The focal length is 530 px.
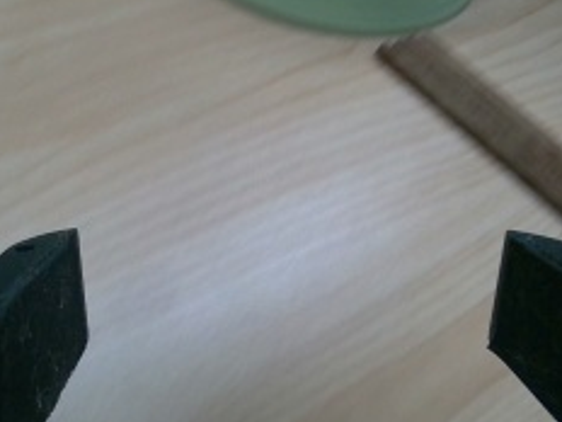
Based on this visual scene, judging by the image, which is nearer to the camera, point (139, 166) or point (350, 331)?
point (350, 331)

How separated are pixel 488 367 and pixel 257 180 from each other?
9.3 centimetres

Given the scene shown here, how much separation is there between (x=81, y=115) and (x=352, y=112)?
0.104m

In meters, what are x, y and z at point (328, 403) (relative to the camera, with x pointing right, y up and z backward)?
(0.013, -0.052, -0.142)

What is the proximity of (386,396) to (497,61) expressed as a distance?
0.170m

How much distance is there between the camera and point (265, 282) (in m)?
0.161

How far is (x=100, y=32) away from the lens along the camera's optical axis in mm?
216

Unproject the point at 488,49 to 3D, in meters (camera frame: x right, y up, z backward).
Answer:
(0.094, 0.073, -0.251)

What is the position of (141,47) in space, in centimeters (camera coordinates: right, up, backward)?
(-5.8, 6.7, -21.5)

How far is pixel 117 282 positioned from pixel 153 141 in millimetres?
57

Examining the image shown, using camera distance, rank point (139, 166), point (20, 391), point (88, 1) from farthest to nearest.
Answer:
1. point (88, 1)
2. point (139, 166)
3. point (20, 391)

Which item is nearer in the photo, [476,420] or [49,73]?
[476,420]

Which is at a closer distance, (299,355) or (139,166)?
(299,355)

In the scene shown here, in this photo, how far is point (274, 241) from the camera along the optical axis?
0.558 ft

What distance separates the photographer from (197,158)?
18.5 cm

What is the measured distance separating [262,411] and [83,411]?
0.047 metres

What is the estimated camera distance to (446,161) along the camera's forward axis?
20.4cm

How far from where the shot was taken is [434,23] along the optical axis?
0.831 ft

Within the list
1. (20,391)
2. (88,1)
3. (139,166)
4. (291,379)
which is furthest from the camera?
(88,1)

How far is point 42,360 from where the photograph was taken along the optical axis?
75 mm

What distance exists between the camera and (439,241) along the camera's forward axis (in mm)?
181

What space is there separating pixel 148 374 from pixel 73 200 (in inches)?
2.51

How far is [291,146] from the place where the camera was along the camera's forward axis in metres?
0.196
